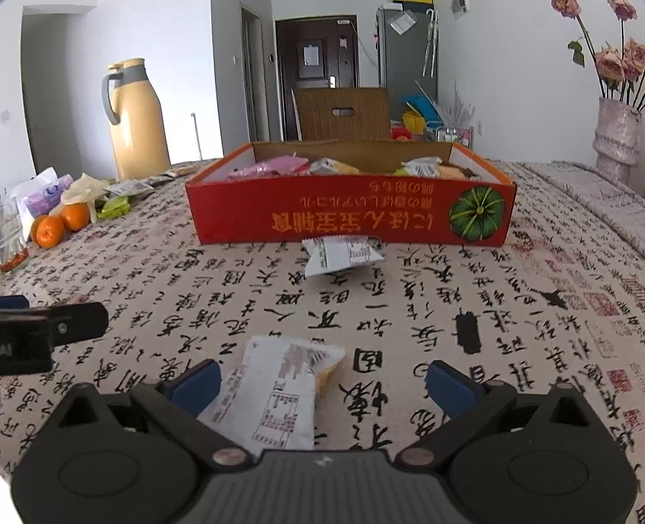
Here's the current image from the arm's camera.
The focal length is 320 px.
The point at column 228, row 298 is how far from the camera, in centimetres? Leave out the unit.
24.2
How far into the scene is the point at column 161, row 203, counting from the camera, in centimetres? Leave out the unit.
48.3
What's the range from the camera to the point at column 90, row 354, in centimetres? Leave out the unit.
18.7
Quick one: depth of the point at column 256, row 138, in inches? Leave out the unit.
144.1
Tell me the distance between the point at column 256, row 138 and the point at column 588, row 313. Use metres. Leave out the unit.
3.930
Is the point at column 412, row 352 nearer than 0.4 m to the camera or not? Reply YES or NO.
YES.
